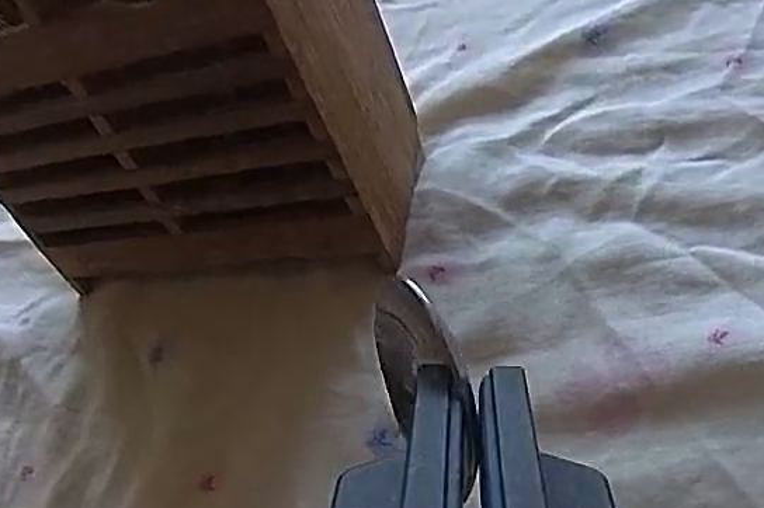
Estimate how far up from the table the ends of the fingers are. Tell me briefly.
The tool tip's height over the table is 8.7 cm.
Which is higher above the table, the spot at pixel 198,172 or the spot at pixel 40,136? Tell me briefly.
The one that's higher is the spot at pixel 40,136.
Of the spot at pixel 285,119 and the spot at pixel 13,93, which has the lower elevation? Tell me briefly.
The one that's lower is the spot at pixel 285,119.
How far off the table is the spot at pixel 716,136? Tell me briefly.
Measured up from the table, the spot at pixel 716,136 is at 0.0 cm.
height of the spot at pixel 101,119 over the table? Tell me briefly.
The spot at pixel 101,119 is 7.6 cm above the table.
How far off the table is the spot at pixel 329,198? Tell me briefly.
Relative to the table, the height of the spot at pixel 329,198 is 3.2 cm.
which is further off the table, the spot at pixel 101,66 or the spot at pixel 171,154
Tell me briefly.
The one that's higher is the spot at pixel 101,66.
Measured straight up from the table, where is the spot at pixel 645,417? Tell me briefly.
Relative to the table, the height of the spot at pixel 645,417 is 0.0 cm.
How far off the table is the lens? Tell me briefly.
The lens's height over the table is 19.7 cm.
